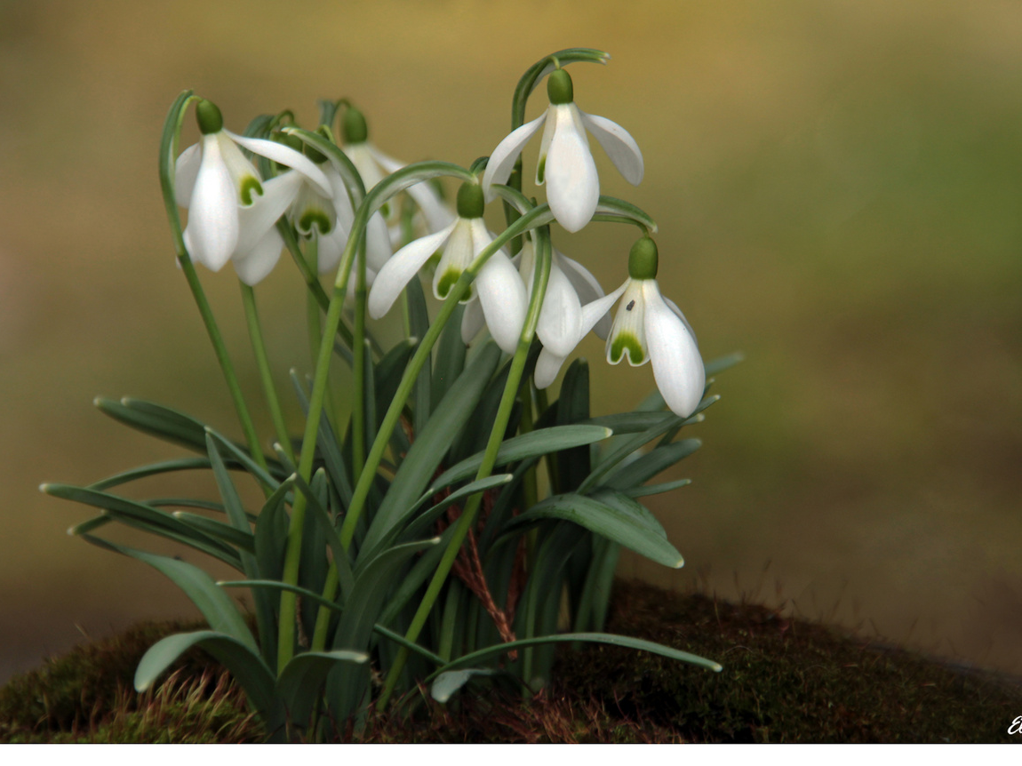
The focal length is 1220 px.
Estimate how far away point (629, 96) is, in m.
0.40
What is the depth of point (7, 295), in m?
0.36
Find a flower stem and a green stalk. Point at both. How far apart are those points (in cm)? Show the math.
Flower stem: at (486, 464), depth ≈ 25.4 cm
Green stalk: at (319, 386), depth ≈ 25.9 cm
Difference in the image plane ≈ 3.9 cm
Depth difference = 25.9 - 25.4 = 0.5 cm
Straight-line distance = sqrt(difference in the image plane^2 + depth difference^2) = sqrt(3.9^2 + 0.5^2) = 3.9 cm
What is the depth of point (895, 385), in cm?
36.6
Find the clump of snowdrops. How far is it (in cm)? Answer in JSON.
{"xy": [419, 419], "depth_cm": 28.2}
